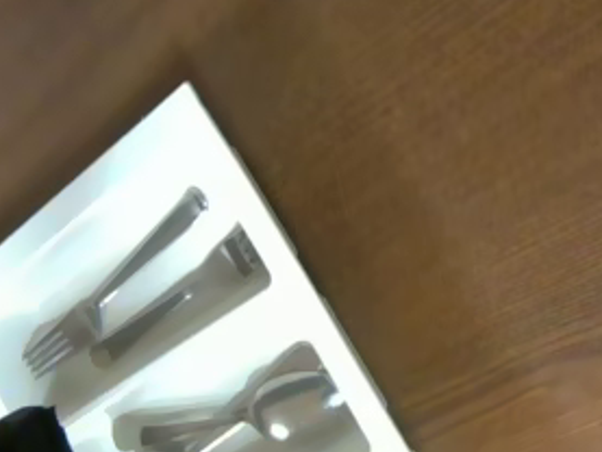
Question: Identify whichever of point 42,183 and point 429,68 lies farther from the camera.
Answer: Point 42,183

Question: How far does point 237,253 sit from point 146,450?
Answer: 0.164 m

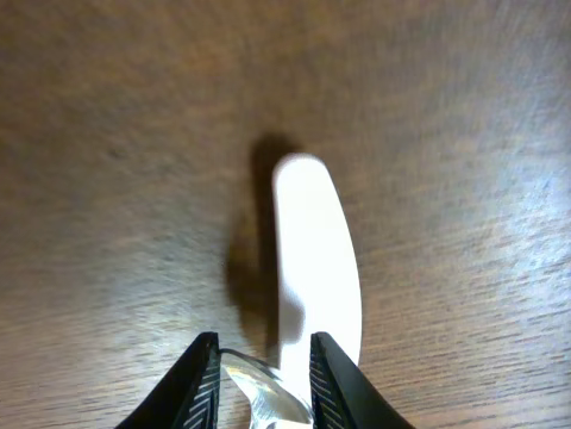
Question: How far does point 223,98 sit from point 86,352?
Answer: 0.087 m

